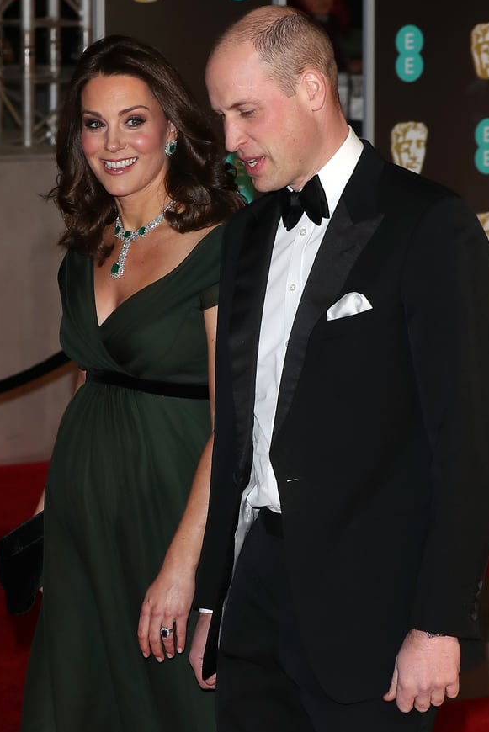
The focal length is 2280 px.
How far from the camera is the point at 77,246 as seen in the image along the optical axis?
4569 mm

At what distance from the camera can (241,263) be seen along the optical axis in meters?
3.50

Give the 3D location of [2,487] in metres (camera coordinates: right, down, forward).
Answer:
(-1.11, 0.56, 10.42)

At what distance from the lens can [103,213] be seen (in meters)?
4.55

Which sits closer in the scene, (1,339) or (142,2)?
(142,2)

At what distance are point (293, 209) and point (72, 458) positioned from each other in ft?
3.94

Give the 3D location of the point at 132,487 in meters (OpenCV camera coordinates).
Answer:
(-0.21, 0.23, 4.34)

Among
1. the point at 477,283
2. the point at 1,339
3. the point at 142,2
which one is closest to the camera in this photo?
the point at 477,283

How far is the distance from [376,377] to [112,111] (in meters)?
1.27

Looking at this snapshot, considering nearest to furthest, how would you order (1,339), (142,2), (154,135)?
(154,135)
(142,2)
(1,339)

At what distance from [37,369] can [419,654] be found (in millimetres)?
5369

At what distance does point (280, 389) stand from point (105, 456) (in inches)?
47.0

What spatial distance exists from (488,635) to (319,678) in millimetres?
3479

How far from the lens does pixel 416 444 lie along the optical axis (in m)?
3.14

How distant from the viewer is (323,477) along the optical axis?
318cm

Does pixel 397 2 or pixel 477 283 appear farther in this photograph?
pixel 397 2

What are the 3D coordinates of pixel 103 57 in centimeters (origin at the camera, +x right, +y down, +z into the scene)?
(-26, -57, 424)

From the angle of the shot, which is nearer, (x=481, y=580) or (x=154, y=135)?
(x=481, y=580)

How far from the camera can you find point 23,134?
45.2 ft

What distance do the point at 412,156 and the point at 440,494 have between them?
339 cm

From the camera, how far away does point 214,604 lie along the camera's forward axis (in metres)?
3.55

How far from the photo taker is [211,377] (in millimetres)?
4056

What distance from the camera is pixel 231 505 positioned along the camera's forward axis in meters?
3.48
